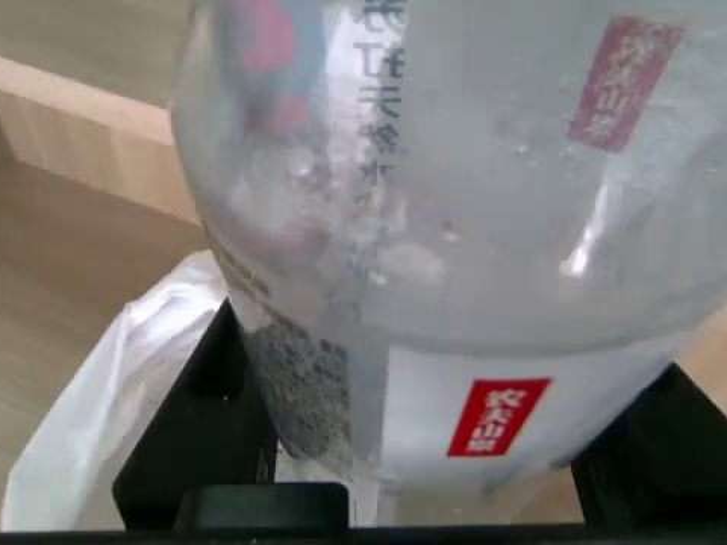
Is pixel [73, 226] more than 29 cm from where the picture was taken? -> Yep
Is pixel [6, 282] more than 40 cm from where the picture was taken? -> Yep
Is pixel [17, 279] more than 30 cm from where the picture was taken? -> Yep
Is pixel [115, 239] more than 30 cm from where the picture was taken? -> Yep
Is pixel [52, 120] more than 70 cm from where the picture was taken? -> Nope
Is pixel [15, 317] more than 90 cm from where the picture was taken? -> Nope
